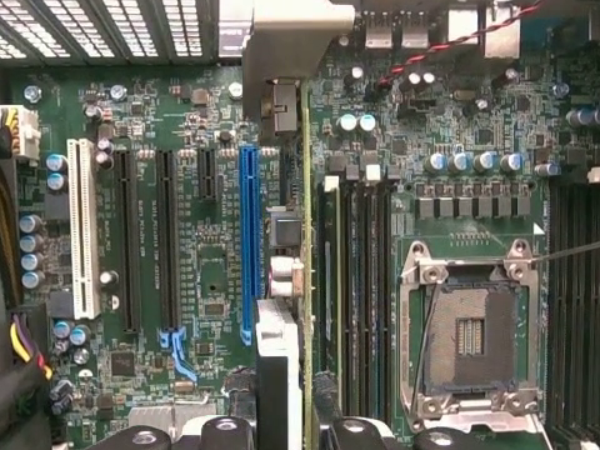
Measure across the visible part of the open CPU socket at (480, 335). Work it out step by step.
Physical size ≈ 7.7 cm
Edge pixels: (399, 337), (538, 335)
Apparent size = √((538 - 399)² + (337 - 335)²) = 139 px
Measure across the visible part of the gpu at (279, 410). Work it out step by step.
Physical size ≈ 1.1 cm
Edge pixels: (258, 410), (301, 410)
Apparent size = 301 - 258 = 43 px
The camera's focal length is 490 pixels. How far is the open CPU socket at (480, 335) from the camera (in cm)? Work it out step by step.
Distance from the camera = focal length · physical size / apparent size = 490 · 7.7 / 139 = 27.1 cm
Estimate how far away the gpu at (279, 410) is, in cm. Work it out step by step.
Distance from the camera = focal length · physical size / apparent size = 490 · 1.1 / 43 = 12.5 cm
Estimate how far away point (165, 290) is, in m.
0.25
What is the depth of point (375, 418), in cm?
25.8
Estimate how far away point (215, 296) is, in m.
0.25
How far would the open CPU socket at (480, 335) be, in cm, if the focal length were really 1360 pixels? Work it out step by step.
Distance from the camera = focal length · physical size / apparent size = 1360 · 7.7 / 139 = 75.3 cm
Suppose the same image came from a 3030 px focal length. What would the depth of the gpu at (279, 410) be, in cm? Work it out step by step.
Distance from the camera = focal length · physical size / apparent size = 3030 · 1.1 / 43 = 77.5 cm
